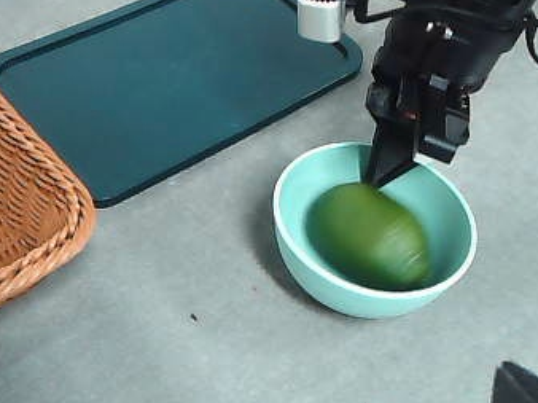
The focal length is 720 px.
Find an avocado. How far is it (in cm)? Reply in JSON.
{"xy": [370, 236], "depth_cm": 42.5}
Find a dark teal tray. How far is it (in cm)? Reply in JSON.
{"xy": [172, 69], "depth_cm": 56.1}
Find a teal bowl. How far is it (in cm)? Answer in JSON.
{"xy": [444, 285], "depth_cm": 39.9}
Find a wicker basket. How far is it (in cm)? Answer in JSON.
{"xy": [13, 230], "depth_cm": 45.1}
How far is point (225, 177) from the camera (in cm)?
50.6
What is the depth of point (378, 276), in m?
0.425
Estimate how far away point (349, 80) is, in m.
0.574
